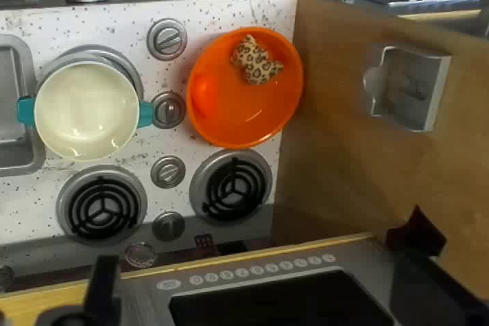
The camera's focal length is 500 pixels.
The orange bowl seen at (x=239, y=114) is approximately 16 cm in width.
The distance of the wooden side panel seen at (x=421, y=185) from the orange bowl seen at (x=239, y=114) is about 27 cm.
The estimated distance from the spotted toy seen at (x=254, y=60) to the pot seen at (x=87, y=107) is 23 cm.
The distance between the lens and the spotted toy seen at (x=254, y=60) is 66 cm.
Depth-wise, of the wooden side panel seen at (x=421, y=185) and the orange bowl seen at (x=239, y=114), the nearer is the wooden side panel.
Measured from the camera, the pot seen at (x=87, y=107) is 64 cm away.
